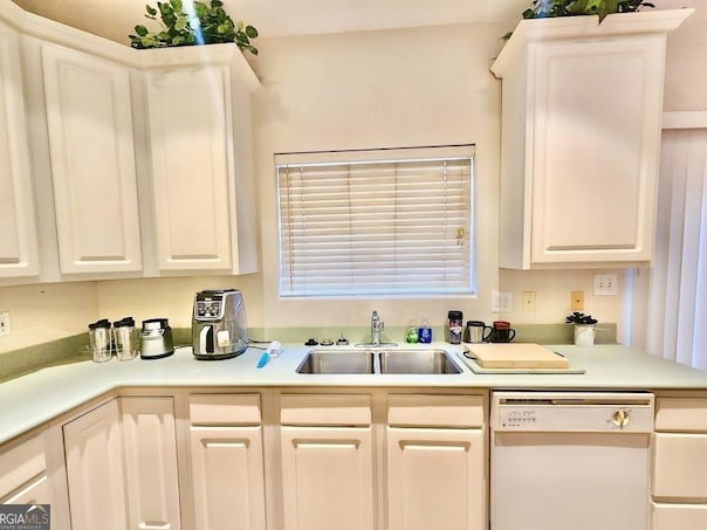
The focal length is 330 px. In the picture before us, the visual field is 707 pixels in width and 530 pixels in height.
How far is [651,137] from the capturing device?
1.48m

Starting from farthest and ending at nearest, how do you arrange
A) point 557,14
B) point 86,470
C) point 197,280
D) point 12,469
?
1. point 197,280
2. point 557,14
3. point 86,470
4. point 12,469

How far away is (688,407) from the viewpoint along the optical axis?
1309 mm

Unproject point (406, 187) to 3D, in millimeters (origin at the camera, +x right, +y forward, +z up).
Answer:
(310, 1931, 454)

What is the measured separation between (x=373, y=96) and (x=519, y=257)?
1.18m

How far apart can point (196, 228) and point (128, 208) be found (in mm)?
331

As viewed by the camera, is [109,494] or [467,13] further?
[467,13]

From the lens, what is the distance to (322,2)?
1666 mm

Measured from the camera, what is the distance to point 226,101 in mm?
1587

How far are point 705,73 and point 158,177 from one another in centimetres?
284

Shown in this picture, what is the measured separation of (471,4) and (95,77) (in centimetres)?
186

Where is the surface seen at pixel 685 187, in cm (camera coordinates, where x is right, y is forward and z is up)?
(169, 171, 39)

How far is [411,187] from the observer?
1932 millimetres

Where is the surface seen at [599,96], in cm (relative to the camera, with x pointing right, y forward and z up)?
(110, 149, 75)

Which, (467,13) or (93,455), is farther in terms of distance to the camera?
(467,13)

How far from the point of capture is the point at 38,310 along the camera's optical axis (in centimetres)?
162

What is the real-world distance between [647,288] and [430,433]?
1441mm

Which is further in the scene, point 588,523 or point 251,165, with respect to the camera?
point 251,165

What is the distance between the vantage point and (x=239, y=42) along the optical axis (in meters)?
1.62

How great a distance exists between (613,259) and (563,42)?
39.6 inches

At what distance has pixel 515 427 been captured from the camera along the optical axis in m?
1.33

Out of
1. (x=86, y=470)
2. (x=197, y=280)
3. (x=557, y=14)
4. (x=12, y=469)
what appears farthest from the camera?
(x=197, y=280)

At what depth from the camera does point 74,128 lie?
4.68 feet
